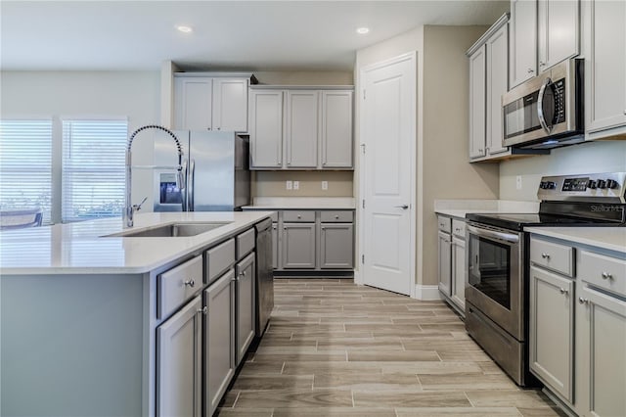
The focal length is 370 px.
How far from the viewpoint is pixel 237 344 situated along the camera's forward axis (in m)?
1.97

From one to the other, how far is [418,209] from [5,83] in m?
5.95

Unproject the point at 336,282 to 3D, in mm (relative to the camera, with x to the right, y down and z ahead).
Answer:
(292, 901, 4527)

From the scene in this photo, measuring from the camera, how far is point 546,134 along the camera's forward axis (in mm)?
2291

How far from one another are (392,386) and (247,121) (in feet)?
12.5

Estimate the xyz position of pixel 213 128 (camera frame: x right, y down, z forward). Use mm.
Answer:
(-1302, -1045, 4867)

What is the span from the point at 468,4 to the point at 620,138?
74.2 inches

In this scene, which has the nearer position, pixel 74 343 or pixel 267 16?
pixel 74 343

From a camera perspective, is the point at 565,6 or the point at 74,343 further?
the point at 565,6

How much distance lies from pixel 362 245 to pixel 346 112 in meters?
1.79

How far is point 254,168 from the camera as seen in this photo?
16.3ft

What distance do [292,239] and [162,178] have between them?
1.73m

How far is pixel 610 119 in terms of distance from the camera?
1.84 m

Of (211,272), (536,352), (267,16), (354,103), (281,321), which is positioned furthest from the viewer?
(354,103)

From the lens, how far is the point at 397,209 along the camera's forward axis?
3893 mm

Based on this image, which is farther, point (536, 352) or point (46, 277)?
point (536, 352)

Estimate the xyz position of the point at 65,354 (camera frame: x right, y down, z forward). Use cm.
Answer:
(-69, 41, 103)

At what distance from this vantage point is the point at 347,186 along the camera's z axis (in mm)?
5246

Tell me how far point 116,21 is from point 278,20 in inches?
64.3

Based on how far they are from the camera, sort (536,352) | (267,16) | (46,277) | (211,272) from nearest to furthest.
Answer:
(46,277)
(211,272)
(536,352)
(267,16)

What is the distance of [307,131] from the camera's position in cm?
492

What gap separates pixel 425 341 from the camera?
8.63 feet

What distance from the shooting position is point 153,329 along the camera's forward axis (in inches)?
41.0
